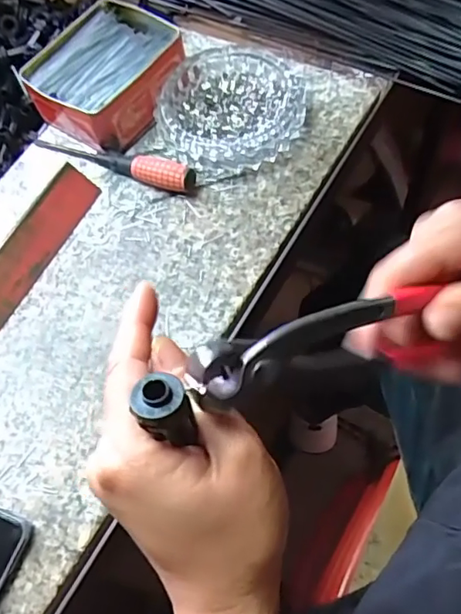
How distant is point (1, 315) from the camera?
0.430 m

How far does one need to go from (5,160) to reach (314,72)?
304 millimetres

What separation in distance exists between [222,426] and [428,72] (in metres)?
0.436

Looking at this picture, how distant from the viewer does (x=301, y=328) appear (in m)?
0.208

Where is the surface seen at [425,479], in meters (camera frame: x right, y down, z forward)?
(0.192, 0.171, 0.527)

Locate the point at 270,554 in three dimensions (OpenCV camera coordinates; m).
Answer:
(0.015, 0.092, 0.197)

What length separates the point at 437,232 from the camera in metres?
0.237

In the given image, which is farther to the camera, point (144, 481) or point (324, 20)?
point (324, 20)

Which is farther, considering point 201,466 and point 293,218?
point 293,218

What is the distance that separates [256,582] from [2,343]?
0.994 ft

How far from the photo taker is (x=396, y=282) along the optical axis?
9.45 inches

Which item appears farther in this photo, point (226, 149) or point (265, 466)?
point (226, 149)

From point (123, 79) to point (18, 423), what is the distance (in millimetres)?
307

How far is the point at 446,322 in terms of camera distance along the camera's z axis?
0.735 ft

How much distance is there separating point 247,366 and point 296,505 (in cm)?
77.4

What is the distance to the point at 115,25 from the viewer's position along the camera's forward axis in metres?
0.528

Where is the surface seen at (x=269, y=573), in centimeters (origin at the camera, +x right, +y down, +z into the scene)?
(1.4, 10.0, 19.8)

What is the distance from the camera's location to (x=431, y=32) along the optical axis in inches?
20.64

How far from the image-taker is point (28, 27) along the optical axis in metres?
0.564

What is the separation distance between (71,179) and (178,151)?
0.308 feet

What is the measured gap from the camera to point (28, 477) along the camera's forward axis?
0.369m

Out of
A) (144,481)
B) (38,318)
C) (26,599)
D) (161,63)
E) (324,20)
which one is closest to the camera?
(144,481)

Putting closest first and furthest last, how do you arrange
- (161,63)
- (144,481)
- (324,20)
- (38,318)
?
(144,481) < (38,318) < (161,63) < (324,20)
